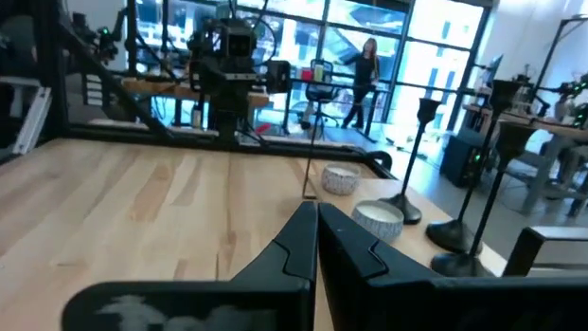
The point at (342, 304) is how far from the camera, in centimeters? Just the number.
7.6
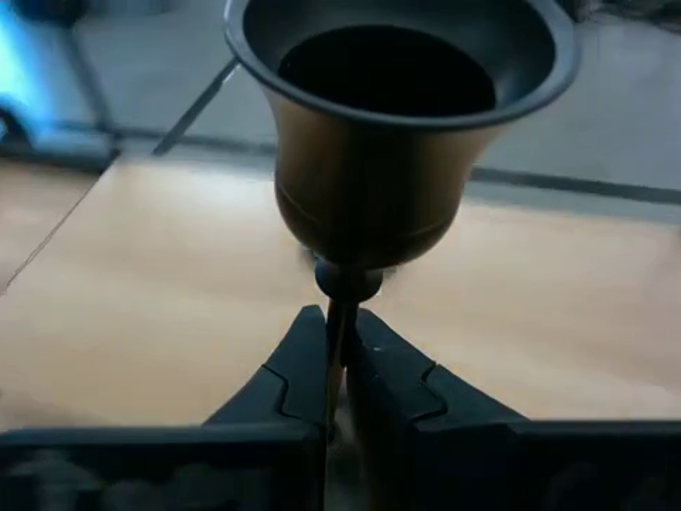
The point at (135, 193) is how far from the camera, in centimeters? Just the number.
33.3
